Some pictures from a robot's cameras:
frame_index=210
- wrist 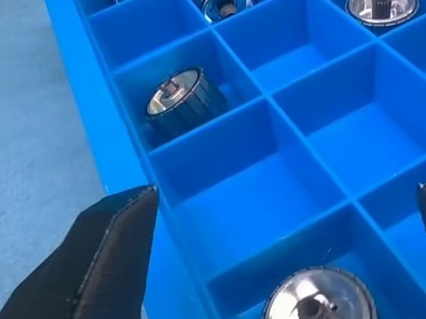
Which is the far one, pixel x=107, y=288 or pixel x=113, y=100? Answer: Pixel x=113, y=100.
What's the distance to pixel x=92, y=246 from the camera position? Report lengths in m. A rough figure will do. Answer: About 0.07 meters.
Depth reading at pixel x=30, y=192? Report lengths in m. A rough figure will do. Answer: About 0.23 meters.
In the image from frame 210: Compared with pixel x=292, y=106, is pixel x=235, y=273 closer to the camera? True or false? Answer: True.
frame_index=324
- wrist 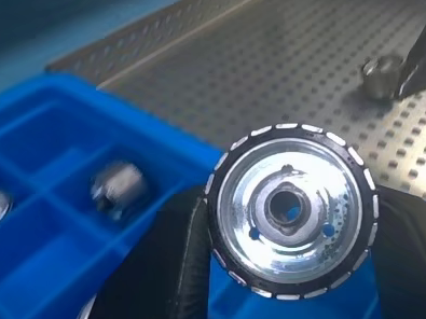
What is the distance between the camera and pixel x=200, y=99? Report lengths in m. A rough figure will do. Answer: About 0.35 meters.
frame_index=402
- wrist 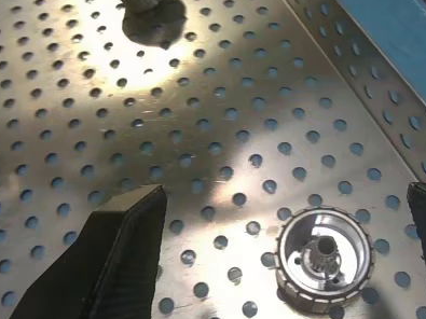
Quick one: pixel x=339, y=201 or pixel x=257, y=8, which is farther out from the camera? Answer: Pixel x=257, y=8.
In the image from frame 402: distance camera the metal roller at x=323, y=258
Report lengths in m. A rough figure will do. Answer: About 0.16 meters.
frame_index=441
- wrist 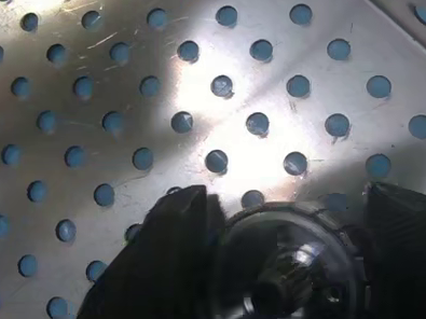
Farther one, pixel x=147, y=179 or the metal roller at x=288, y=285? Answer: Pixel x=147, y=179.
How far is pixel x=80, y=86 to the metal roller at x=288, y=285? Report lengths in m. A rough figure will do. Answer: About 0.08 meters.
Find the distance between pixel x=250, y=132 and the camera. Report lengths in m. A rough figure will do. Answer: About 0.11 meters.
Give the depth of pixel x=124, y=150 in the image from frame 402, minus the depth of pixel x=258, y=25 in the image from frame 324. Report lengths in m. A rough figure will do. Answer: -0.24 meters.
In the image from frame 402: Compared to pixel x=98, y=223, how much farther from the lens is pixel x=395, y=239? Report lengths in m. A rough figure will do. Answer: About 0.09 meters.
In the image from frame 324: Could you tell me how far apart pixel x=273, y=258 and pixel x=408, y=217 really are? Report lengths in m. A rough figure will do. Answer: About 0.03 meters.
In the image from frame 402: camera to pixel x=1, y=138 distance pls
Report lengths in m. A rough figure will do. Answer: About 0.22 meters.
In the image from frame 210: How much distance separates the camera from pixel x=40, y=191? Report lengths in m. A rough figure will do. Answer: About 0.23 meters.
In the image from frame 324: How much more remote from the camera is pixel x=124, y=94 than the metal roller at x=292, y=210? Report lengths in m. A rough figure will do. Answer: About 0.27 meters.
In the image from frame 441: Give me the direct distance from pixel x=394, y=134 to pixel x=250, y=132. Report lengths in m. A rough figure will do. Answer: About 0.04 meters.
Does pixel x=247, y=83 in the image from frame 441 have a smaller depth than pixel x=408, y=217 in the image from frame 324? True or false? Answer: False.
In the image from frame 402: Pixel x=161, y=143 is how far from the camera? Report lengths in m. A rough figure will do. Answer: About 0.20 meters.
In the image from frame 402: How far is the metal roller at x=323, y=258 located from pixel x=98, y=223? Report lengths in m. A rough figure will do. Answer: About 0.10 meters.
